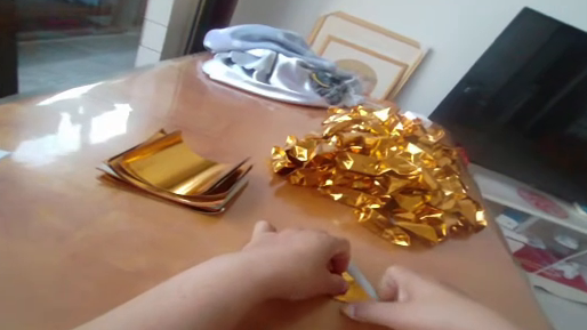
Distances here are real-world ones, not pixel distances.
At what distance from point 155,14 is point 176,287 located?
1.515 m

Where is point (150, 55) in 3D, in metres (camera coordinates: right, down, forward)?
(-0.572, -0.588, 1.530)

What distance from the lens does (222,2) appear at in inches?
52.65

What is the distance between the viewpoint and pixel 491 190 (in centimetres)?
155.3

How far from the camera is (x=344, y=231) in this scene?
493 mm

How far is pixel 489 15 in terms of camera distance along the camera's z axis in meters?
1.302

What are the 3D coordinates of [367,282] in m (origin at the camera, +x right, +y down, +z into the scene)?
(0.083, 0.174, 0.397)

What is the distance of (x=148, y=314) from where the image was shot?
0.222 meters

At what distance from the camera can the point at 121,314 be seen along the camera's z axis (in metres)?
0.223

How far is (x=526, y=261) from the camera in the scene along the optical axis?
169.3 cm

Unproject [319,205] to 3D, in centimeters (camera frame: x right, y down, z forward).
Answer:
(4.0, 8.1, 53.6)

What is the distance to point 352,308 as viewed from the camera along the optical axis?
13.28 inches

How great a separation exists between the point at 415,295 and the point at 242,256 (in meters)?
0.162

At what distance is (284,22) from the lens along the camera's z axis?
1.625m
